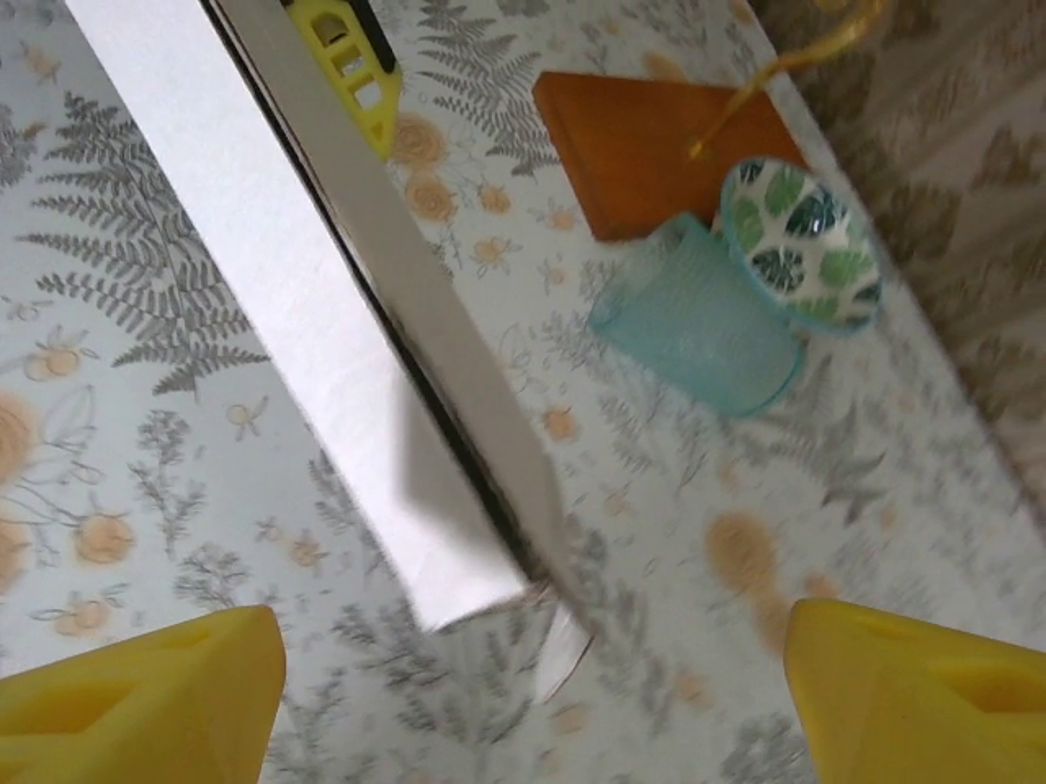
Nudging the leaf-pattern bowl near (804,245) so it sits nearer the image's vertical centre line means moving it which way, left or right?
left
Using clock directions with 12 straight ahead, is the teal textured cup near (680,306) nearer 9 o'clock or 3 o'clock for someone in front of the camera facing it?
9 o'clock
